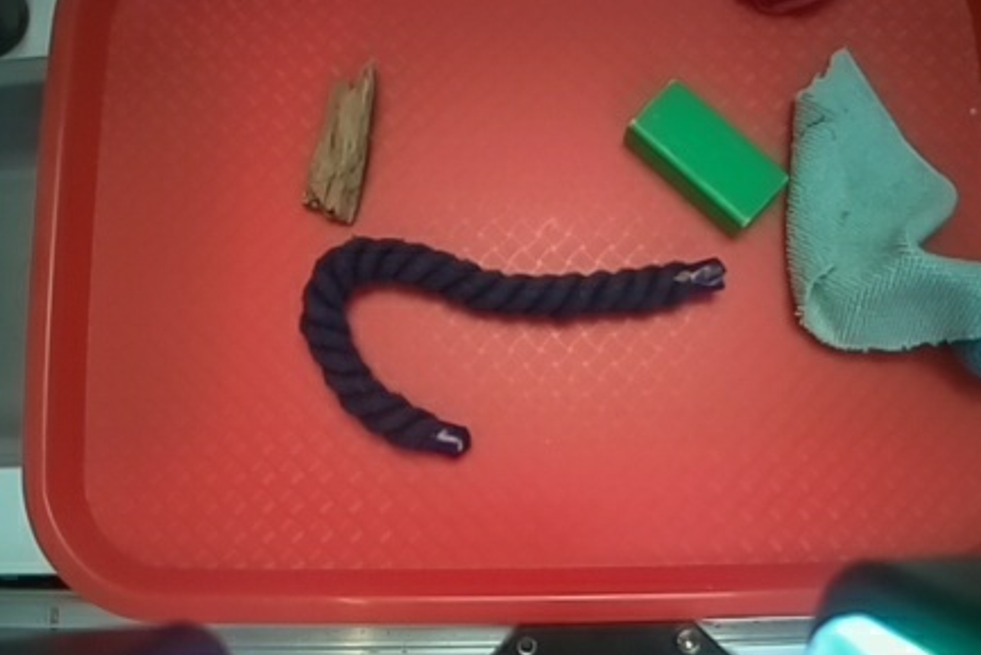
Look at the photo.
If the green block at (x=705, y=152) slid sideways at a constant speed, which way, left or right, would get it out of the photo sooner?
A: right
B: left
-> A
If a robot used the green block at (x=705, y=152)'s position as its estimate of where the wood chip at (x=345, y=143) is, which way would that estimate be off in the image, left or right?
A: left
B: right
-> B
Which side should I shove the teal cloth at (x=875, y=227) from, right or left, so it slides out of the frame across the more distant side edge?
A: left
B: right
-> B
